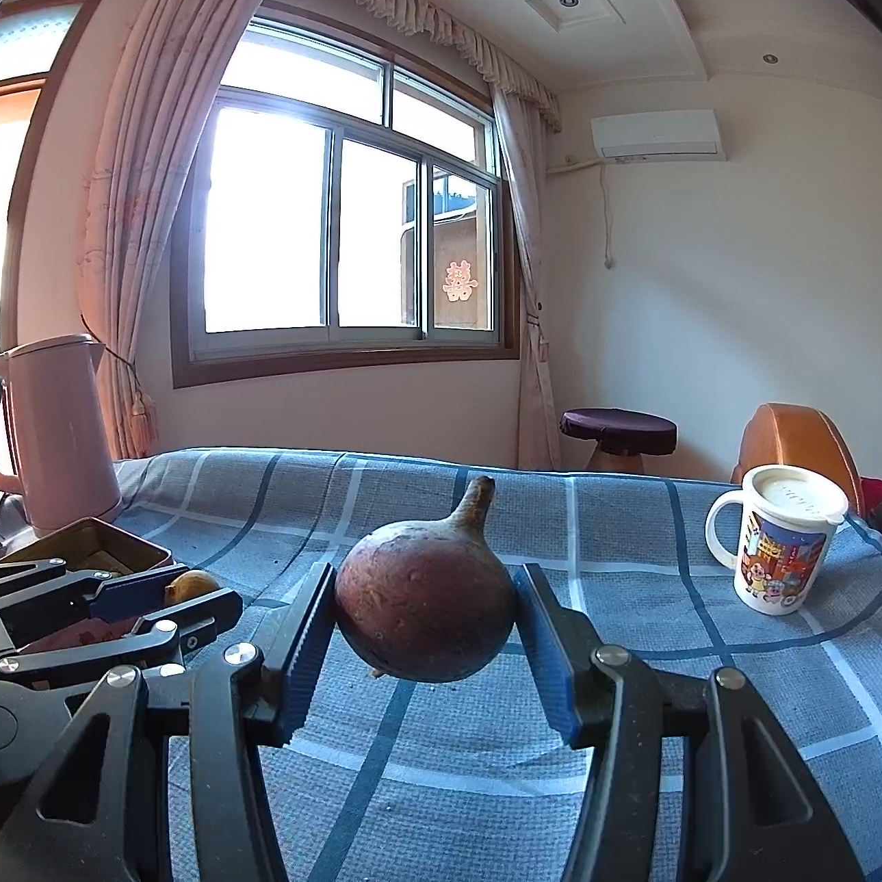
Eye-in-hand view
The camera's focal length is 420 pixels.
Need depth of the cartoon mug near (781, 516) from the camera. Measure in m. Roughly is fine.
0.21 m.
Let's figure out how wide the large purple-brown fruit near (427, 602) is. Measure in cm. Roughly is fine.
4 cm.
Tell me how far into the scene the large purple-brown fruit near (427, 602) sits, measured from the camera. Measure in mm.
93 mm.
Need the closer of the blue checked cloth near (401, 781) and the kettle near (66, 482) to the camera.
The blue checked cloth.
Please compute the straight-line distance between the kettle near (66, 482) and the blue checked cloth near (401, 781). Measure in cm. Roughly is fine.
46 cm.
